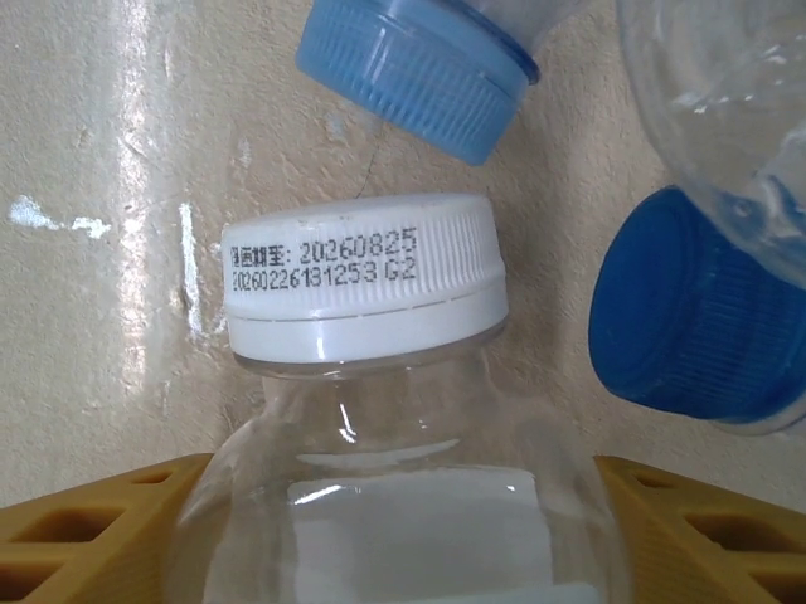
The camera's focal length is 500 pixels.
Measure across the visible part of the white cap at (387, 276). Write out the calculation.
True span ≈ 3.6 cm
Opposite edges: (225, 293), (503, 264)
Span in pixels = √((503 − 225)² + (293 − 264)²) = 280 px
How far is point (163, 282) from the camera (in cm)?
9.7
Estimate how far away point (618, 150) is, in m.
0.092
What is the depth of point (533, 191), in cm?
9.4
